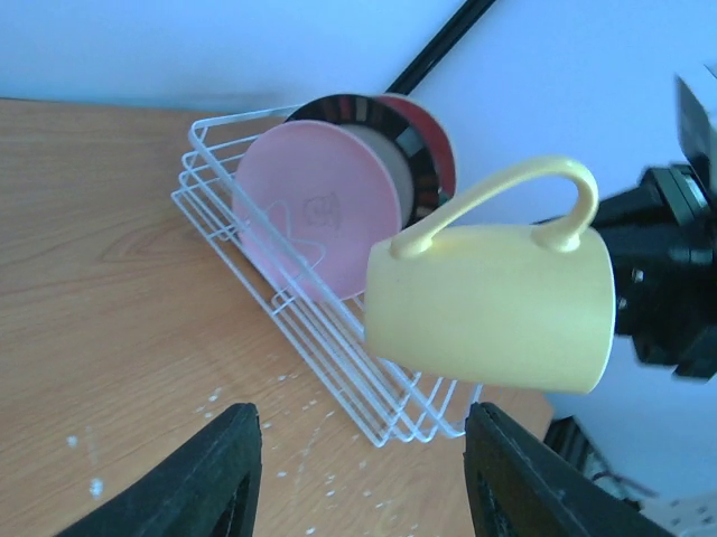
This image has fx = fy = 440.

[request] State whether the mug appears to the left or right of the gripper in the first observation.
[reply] right
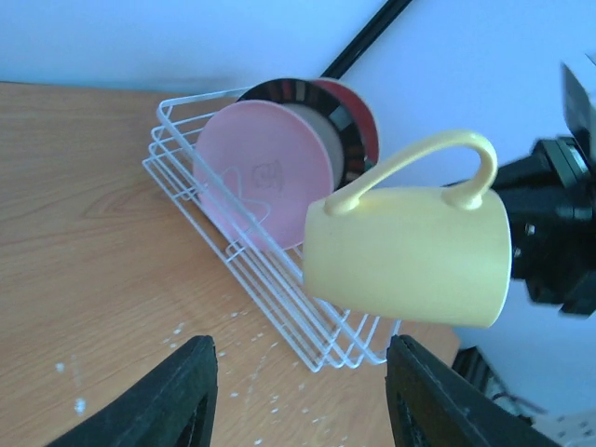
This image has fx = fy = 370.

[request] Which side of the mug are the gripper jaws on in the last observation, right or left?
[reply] left
